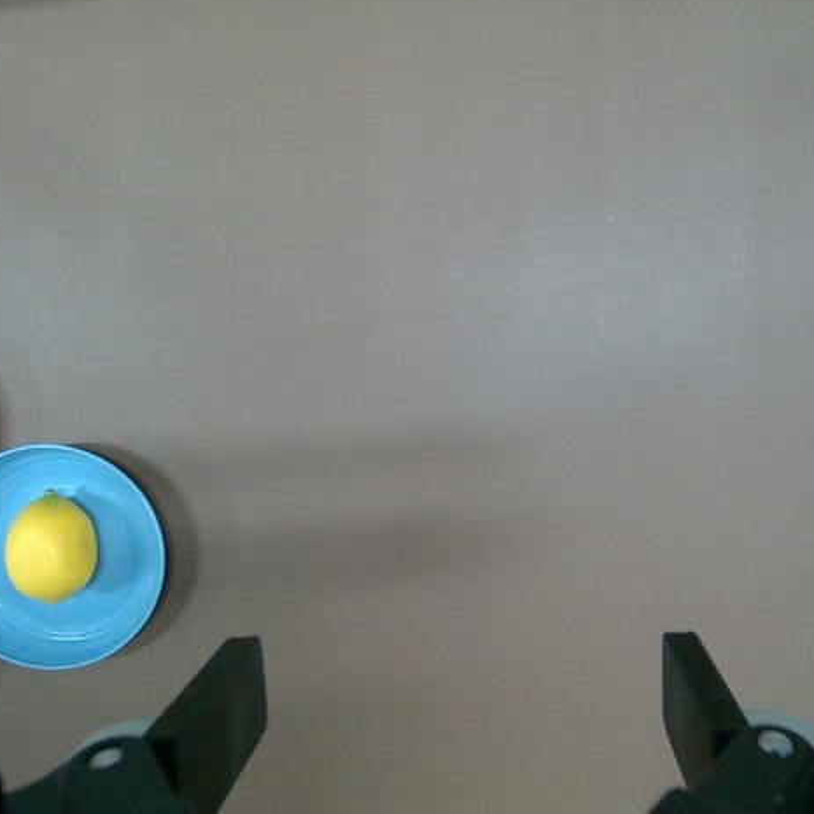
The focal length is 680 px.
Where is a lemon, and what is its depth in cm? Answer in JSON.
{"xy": [53, 538], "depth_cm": 54.9}
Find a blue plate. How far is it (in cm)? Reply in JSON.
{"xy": [34, 634], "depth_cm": 59.7}
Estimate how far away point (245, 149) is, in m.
0.587
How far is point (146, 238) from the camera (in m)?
0.591
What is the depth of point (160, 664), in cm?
61.4
